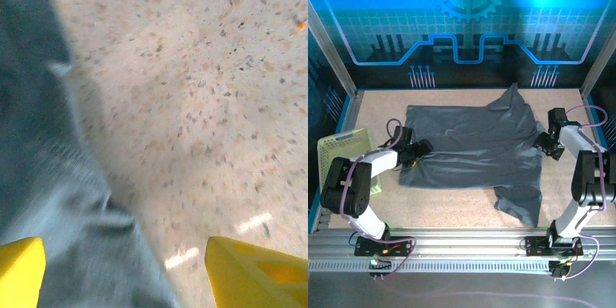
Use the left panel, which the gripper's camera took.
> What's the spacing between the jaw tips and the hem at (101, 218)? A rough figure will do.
approximately 2 inches
